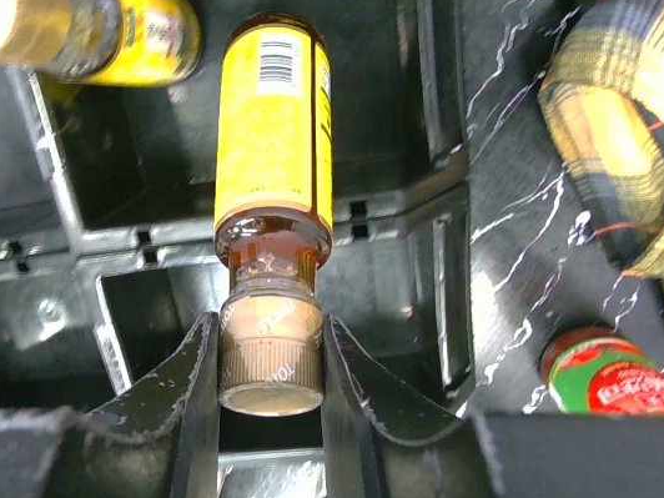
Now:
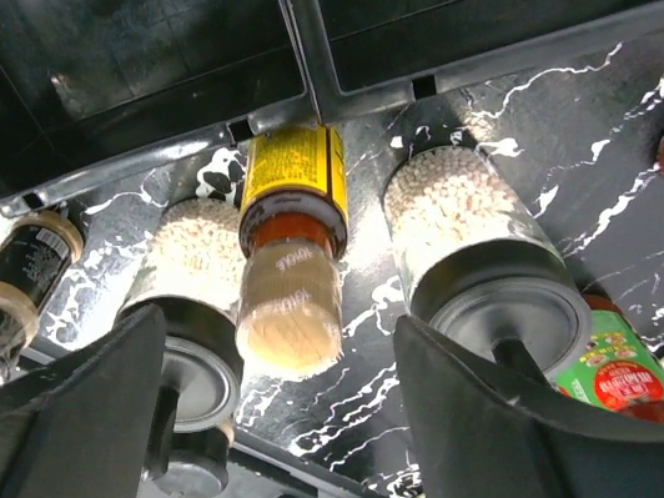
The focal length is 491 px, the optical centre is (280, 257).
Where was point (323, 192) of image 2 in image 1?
moved
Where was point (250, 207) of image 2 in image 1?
moved
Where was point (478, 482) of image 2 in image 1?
on the gripper
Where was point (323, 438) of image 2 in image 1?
out of view
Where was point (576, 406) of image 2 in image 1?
on the gripper
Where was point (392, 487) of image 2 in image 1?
out of view
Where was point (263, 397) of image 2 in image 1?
out of view
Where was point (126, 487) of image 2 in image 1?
on the gripper
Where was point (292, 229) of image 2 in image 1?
moved
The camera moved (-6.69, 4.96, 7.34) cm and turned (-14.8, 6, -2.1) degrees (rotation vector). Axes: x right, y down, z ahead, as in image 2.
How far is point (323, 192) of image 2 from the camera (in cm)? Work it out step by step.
In image 1: it moved, so can't triangulate
Depth by eye ~ 16.0 cm
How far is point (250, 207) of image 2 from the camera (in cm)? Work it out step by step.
In image 1: it moved, so can't triangulate
Depth by eye ~ 16.1 cm
